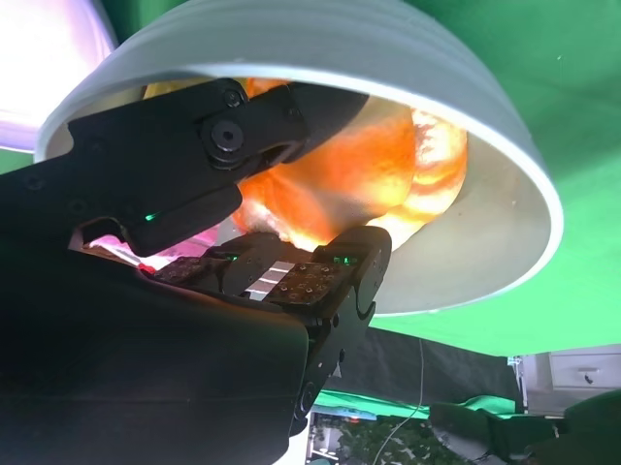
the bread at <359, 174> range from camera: 13.4 cm
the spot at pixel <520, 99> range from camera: 19.6 cm
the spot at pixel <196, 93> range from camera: 8.1 cm
